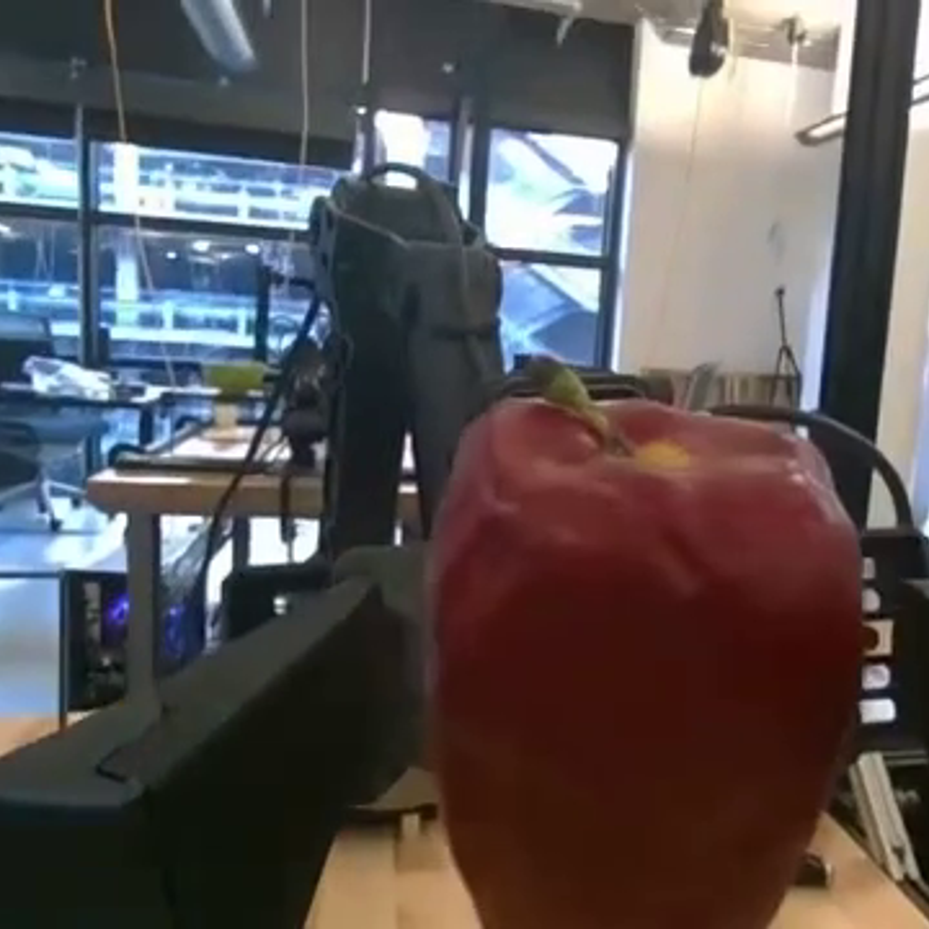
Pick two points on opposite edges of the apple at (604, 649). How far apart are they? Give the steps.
Physical span ≈ 4.8 cm
Edges: (432, 649), (863, 649)
Span in the image = 863 − 432 = 431 px
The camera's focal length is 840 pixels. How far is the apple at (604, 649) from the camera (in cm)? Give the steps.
Depth = focal length × physical span / span in the image = 840 × 4.8 / 431 = 9.4 cm
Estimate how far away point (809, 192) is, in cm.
429.9
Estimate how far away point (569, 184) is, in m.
4.321
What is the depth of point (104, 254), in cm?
385.9
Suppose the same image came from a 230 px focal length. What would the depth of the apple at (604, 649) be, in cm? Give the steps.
Depth = focal length × physical span / span in the image = 230 × 4.8 / 431 = 2.6 cm
